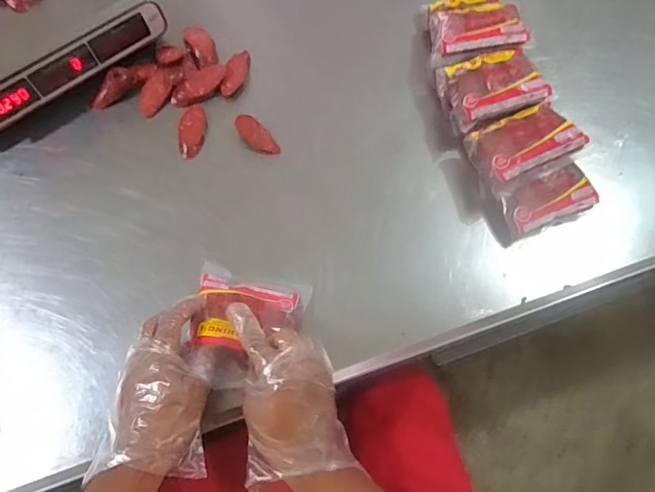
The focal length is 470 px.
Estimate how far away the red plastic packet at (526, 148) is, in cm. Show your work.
Edge pixels: (473, 166), (572, 122)
Physical size ≈ 14.9 cm
Size in pixels = √((572 - 473)² + (166 - 122)²) = 108 px
Depth = focal length · physical size / size in pixels = 470 · 14.9 / 108 = 64.8 cm
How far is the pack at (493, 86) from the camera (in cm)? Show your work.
Edge pixels: (441, 105), (534, 66)
Physical size ≈ 15.0 cm
Size in pixels = √((534 - 441)² + (105 - 66)²) = 101 px
Depth = focal length · physical size / size in pixels = 470 · 15.0 / 101 = 69.8 cm
